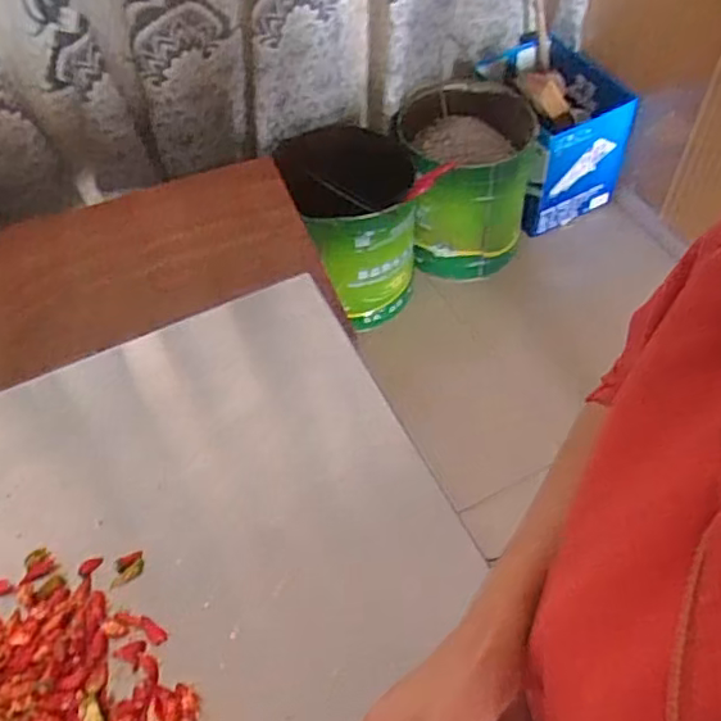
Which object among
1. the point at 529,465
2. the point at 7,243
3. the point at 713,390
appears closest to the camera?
the point at 713,390

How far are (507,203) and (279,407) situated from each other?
0.898 metres

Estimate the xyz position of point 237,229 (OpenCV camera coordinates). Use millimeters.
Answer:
(-182, -196, 1070)

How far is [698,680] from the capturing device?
8.83 inches

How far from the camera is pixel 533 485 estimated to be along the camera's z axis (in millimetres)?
1204

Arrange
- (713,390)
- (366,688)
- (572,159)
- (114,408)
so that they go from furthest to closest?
1. (572,159)
2. (114,408)
3. (366,688)
4. (713,390)

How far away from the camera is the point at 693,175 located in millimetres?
1337

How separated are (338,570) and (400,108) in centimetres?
103.7

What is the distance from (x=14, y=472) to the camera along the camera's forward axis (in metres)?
0.553

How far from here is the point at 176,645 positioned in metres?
0.473

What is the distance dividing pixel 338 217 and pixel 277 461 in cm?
69.2

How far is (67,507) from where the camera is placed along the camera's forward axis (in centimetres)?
53.5

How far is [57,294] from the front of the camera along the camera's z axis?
3.427 ft

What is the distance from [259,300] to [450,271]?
0.861 m

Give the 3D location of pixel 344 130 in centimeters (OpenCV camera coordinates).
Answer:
(-3.0, -42.4, 132.4)

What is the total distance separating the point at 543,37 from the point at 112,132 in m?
0.908

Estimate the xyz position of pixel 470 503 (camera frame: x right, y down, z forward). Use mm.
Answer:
(180, 235, 1183)

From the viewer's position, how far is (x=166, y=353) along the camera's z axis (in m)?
0.620

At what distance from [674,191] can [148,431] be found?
1160 mm

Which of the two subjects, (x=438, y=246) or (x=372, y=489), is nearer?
(x=372, y=489)

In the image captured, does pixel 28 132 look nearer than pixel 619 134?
Yes

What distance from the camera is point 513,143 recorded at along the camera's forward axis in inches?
55.84

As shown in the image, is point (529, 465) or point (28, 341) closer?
point (28, 341)
